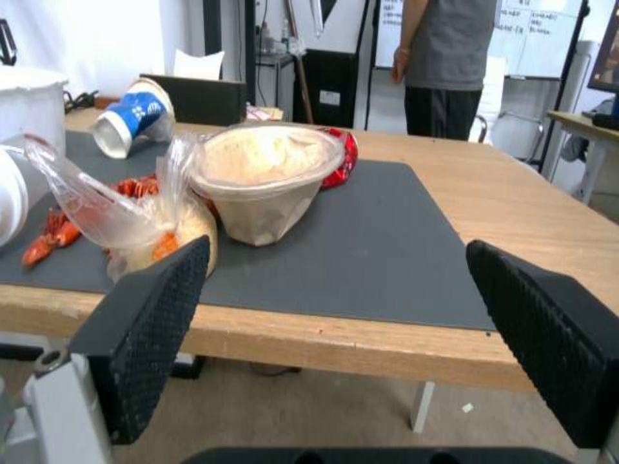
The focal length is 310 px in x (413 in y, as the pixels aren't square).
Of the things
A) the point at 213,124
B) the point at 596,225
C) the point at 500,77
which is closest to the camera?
the point at 596,225

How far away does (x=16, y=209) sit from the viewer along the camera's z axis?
0.881ft

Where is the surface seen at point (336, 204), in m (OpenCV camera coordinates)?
(0.034, -0.029, 0.412)

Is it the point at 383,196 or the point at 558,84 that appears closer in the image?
the point at 383,196

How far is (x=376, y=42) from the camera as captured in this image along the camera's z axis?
7.775ft

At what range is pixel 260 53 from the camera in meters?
1.725

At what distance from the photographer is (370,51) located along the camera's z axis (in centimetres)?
254.2

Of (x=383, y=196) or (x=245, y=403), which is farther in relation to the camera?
(x=245, y=403)

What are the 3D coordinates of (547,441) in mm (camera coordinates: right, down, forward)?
(809, 530, 1056)

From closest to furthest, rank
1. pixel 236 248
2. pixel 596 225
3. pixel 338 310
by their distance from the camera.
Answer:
pixel 338 310
pixel 236 248
pixel 596 225

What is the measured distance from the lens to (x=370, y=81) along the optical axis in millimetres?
2466

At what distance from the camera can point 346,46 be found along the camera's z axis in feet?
8.416

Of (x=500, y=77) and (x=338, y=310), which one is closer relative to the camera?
(x=338, y=310)

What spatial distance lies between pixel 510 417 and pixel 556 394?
1315 millimetres

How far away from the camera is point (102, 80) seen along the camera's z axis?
77.4 cm

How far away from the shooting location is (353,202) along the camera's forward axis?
1.392ft

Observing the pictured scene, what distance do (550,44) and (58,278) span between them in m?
3.109

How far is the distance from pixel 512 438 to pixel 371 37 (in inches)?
89.20

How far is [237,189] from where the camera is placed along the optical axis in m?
0.243

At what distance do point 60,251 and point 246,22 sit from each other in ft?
3.642

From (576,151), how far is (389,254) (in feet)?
7.549

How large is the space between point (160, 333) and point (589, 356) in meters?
0.103

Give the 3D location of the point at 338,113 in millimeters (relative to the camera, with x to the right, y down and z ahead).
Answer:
(250, -804, 2778)
